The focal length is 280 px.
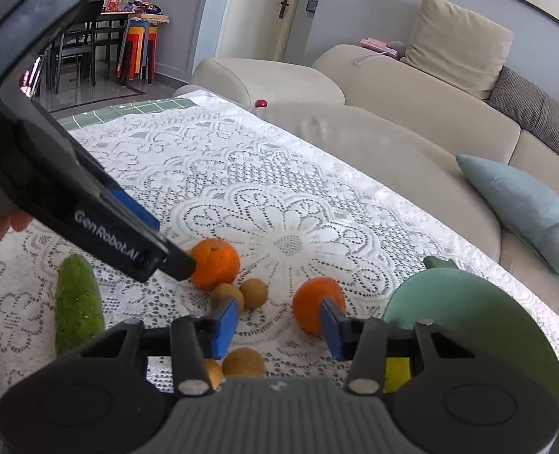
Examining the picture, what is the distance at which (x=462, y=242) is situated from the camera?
0.413 m

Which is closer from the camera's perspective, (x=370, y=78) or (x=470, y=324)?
(x=470, y=324)

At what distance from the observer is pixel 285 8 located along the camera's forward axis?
7.669 ft

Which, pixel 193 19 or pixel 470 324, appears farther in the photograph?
pixel 193 19

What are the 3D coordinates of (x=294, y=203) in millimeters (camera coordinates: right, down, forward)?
(19, -30, 373)

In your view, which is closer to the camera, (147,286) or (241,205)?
(147,286)

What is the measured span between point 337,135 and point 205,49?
1991 millimetres

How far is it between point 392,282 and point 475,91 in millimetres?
1135

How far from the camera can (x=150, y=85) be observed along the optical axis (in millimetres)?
2243

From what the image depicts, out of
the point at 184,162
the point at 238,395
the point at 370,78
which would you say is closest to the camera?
the point at 238,395

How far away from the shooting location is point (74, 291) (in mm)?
153

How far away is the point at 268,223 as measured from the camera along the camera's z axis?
12.77 inches

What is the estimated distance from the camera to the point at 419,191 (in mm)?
531

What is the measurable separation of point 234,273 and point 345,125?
63.0cm

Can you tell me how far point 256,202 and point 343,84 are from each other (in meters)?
1.073

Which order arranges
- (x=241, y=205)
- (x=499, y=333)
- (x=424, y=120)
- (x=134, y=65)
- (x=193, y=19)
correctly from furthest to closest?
(x=134, y=65), (x=193, y=19), (x=424, y=120), (x=241, y=205), (x=499, y=333)

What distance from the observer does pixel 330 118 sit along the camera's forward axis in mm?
763

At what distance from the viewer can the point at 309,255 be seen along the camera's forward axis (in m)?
0.297

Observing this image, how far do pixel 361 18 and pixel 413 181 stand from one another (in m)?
1.194

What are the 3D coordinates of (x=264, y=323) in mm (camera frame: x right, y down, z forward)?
(-12, 76, 220)

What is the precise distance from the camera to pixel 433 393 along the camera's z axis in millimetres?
49

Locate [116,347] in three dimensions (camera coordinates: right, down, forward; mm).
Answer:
(-49, 36, 71)

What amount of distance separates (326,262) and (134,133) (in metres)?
0.380
